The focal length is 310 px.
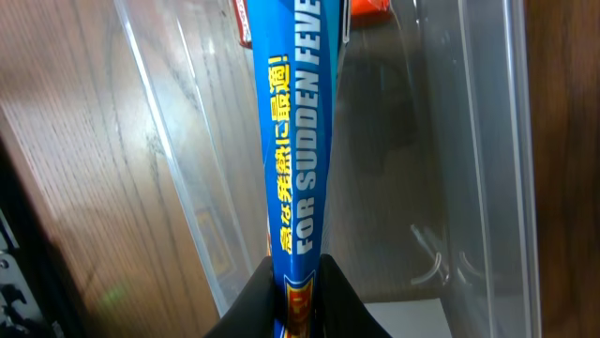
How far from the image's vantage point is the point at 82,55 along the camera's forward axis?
0.232m

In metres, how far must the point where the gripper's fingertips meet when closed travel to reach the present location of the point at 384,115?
0.139

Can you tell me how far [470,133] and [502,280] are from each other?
110 mm

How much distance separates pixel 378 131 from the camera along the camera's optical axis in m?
0.204

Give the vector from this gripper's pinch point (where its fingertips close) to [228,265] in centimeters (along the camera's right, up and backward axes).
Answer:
(-5.8, -4.8, -16.4)

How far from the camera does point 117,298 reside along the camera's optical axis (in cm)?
29.6

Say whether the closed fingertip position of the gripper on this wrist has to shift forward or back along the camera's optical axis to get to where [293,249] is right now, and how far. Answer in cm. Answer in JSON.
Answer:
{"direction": "back", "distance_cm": 2.5}

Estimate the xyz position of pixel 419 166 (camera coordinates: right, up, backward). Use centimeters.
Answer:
(8.2, 0.1, -20.5)

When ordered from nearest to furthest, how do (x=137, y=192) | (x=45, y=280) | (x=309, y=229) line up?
(x=309, y=229) < (x=137, y=192) < (x=45, y=280)

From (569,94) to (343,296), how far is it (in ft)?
0.653

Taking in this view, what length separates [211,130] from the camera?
0.228 meters

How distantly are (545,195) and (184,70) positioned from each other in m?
0.259

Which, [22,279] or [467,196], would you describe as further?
[22,279]

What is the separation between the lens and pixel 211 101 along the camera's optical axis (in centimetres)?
22.2

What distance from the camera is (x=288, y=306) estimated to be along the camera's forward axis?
73 millimetres

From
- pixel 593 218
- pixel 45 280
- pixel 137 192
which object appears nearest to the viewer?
pixel 593 218

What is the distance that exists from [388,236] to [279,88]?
185 millimetres

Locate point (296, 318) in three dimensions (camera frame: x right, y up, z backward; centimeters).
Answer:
(0.0, -3.6, -7.3)

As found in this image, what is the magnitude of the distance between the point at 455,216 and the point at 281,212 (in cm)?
18.1

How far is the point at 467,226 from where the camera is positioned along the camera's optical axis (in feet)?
0.688

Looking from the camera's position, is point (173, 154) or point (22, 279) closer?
point (173, 154)

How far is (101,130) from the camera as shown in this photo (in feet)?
0.812

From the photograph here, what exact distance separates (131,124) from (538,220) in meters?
0.302

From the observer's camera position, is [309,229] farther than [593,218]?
No

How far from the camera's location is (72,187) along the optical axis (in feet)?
0.884

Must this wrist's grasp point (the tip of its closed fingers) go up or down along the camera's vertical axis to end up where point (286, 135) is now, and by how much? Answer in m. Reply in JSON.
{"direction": "up", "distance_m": 0.042}

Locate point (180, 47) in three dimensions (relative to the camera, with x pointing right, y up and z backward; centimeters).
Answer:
(-8.3, 8.5, -21.5)
